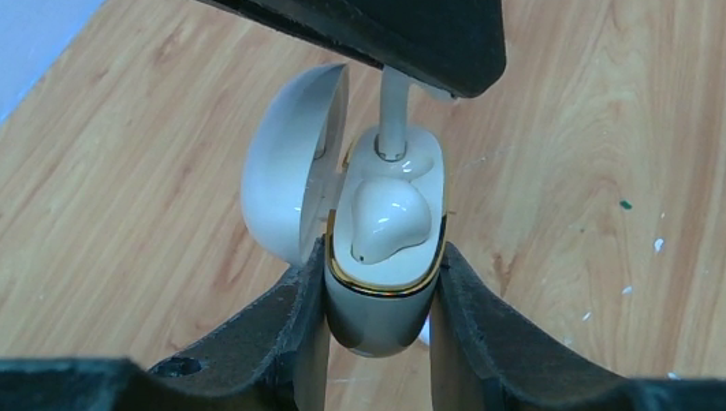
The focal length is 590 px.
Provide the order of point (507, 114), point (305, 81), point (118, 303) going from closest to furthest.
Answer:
point (305, 81) → point (507, 114) → point (118, 303)

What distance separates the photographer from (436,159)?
124 millimetres

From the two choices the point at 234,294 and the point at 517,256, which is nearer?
the point at 517,256

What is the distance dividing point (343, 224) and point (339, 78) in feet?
0.102

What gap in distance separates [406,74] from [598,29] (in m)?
0.282

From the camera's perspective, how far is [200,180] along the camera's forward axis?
40.8cm

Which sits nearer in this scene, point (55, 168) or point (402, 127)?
point (402, 127)

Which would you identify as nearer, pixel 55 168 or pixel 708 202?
pixel 708 202

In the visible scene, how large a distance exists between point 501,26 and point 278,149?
0.167 ft

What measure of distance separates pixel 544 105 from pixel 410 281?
0.824 feet

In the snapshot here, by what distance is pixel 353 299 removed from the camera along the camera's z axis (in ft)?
0.350

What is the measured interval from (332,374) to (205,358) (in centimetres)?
22.1

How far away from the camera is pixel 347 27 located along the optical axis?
0.088m

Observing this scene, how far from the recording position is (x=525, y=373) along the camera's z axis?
0.073 meters

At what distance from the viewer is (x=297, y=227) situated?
0.102 meters

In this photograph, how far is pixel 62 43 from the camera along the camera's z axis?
599 mm

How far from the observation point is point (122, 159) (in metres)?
0.457

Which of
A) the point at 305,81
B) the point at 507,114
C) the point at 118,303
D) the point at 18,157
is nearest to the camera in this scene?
the point at 305,81

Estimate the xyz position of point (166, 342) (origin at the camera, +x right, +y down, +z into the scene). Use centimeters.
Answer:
(-11.1, 7.7, 34.3)

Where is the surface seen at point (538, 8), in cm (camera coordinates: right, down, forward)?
(11.3, -12.7, 37.2)

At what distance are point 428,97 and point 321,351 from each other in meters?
0.272

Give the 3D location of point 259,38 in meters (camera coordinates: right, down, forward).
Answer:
(-0.083, -0.135, 0.476)

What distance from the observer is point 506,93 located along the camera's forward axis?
1.128 ft
